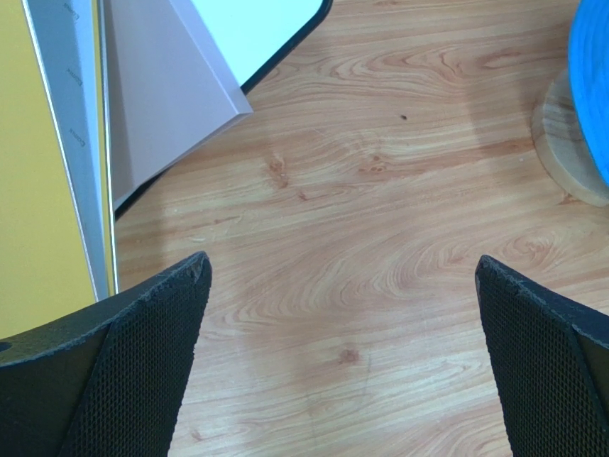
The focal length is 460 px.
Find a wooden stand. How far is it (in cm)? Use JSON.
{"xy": [566, 154], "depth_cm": 43.8}
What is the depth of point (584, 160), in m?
0.439
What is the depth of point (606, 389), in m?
0.075
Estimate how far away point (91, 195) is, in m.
0.276
